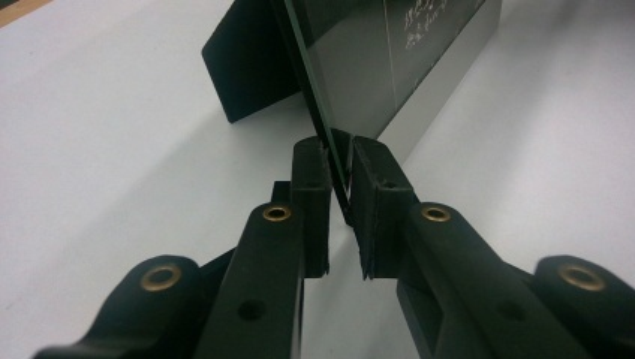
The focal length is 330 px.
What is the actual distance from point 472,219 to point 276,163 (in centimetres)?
8.8

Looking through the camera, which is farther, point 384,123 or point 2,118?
point 2,118

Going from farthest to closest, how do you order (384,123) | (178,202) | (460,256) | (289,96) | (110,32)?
(110,32) → (289,96) → (178,202) → (384,123) → (460,256)

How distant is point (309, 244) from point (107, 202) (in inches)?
4.48

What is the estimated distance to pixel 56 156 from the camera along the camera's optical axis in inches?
6.60

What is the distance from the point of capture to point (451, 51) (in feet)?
0.520

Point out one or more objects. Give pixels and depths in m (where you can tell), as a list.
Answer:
- black back stand [240,68]: 0.156 m
- thin pane [375,60]

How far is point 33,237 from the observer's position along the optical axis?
140 millimetres

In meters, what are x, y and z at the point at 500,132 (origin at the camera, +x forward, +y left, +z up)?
(0.153, -0.087, 0.022)

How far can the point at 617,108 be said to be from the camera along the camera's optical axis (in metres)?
0.156

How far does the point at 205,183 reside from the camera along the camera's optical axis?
0.149 metres

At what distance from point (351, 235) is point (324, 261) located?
0.123 ft

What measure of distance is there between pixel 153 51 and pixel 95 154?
0.092 m

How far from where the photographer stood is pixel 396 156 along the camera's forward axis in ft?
0.451

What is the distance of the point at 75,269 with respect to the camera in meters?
0.129

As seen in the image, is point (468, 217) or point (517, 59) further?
point (517, 59)

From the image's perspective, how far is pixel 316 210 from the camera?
0.264ft

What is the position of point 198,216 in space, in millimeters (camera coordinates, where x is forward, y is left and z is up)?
(140, 51, -16)
